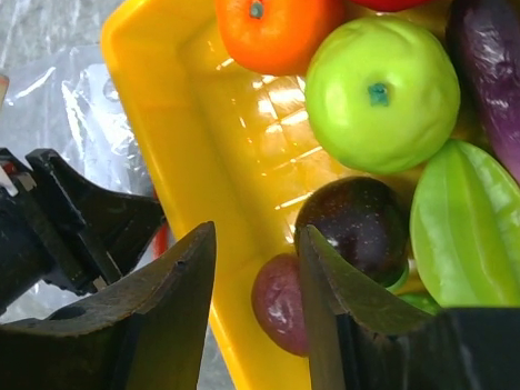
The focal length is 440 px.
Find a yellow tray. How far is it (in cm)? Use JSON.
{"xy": [233, 156], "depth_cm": 32.1}
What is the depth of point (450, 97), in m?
0.20
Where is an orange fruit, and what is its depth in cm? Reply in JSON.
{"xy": [278, 0], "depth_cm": 22.8}
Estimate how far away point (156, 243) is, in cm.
37.4
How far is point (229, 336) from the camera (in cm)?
27.5
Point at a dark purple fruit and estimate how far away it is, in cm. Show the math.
Location: (357, 211)
Edges: (305, 202), (408, 244)
Span in pixels = sqrt((408 - 305)**2 + (244 - 202)**2) = 111 px
True span ~ 6.0 cm
Depth = focal length * true span / span in pixels = 440 * 6.0 / 111 = 23.8 cm
